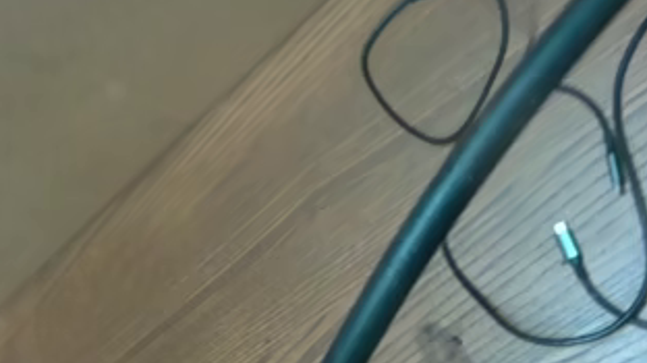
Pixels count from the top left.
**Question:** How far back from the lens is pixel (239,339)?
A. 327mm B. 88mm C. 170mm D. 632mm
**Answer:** D. 632mm

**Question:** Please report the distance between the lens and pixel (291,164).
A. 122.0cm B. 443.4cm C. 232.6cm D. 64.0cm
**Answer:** D. 64.0cm

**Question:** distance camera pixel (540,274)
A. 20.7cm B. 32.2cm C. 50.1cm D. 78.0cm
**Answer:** C. 50.1cm

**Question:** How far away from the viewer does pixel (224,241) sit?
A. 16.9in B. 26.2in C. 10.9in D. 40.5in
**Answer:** B. 26.2in

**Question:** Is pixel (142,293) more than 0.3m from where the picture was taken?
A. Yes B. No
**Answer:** A. Yes

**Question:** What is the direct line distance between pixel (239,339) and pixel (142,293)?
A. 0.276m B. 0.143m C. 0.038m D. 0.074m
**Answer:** B. 0.143m

